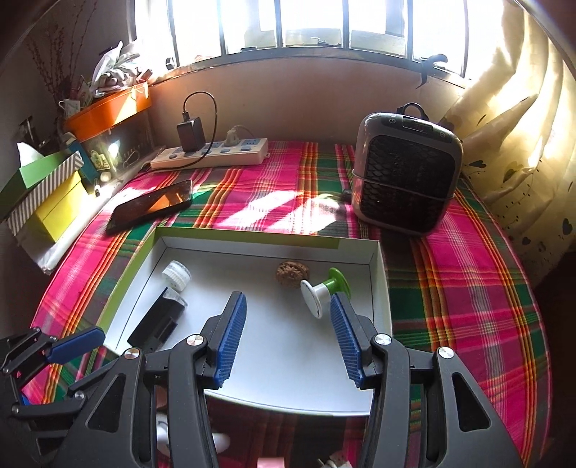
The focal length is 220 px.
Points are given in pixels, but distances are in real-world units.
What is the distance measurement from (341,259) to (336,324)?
115 mm

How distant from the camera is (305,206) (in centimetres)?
28.6

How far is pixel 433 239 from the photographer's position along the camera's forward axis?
0.238m

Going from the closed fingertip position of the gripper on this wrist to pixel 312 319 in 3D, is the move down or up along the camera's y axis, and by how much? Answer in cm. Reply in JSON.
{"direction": "down", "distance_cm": 3.0}

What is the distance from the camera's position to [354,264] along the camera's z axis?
21.5 cm

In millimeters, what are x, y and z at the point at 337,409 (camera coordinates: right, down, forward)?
(37, 123, 125)

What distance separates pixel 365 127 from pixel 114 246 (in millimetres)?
361

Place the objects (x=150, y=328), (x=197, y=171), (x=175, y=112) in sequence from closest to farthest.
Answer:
(x=150, y=328)
(x=197, y=171)
(x=175, y=112)

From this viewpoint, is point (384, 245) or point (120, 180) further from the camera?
point (120, 180)

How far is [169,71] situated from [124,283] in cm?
56.8

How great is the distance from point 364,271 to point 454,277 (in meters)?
0.114

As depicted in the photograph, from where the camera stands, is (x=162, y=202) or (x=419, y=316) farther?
(x=162, y=202)

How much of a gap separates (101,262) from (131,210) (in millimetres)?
104

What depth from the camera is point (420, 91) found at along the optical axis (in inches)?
12.62

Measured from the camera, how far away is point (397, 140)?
0.175 meters

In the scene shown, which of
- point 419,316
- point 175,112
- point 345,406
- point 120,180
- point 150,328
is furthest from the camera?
point 175,112

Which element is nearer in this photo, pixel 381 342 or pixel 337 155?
pixel 381 342

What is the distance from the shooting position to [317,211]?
0.278 m

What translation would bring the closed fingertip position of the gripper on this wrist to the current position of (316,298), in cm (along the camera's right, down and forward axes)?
(2.1, 0.6, 3.3)

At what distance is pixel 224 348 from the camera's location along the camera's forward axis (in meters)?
0.075

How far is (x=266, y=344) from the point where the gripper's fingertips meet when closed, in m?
0.063

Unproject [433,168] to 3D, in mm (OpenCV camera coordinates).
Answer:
(143, -71, 172)

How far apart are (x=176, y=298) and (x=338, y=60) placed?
49.1cm

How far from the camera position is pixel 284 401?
133mm

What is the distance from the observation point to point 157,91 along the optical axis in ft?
1.410

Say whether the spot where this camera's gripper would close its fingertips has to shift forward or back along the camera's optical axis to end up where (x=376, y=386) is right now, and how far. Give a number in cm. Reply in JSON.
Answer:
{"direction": "back", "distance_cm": 6.7}

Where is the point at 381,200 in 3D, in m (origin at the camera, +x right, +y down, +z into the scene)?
(0.102, -0.044, 0.221)
